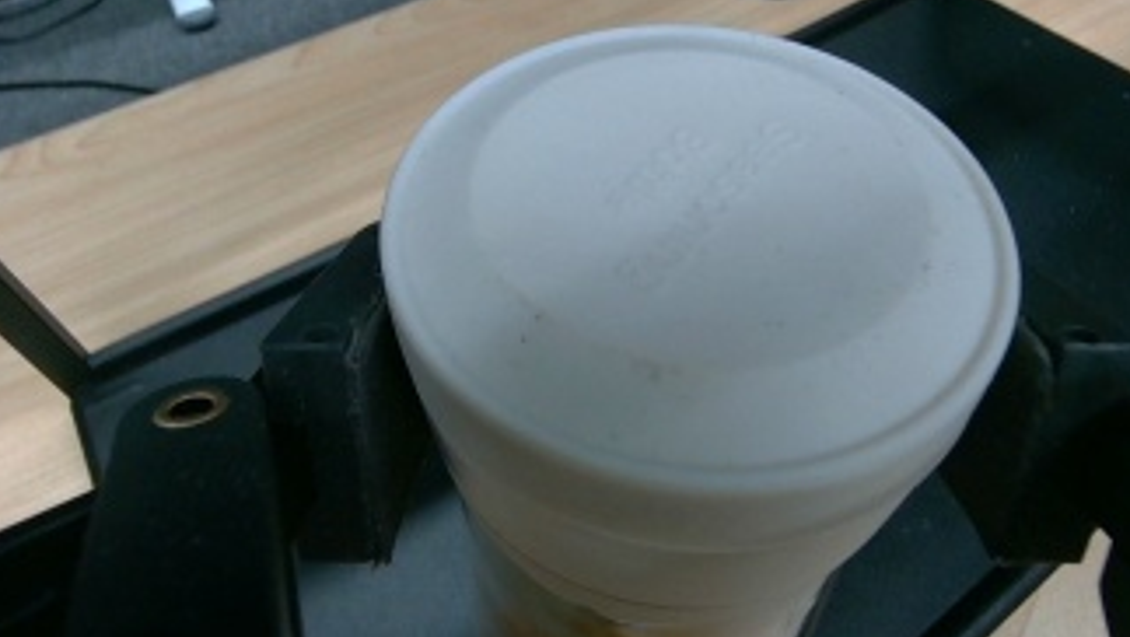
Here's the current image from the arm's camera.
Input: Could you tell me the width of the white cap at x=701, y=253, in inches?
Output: approx. 1.8 inches
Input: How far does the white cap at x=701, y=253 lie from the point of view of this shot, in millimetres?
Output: approx. 55 millimetres
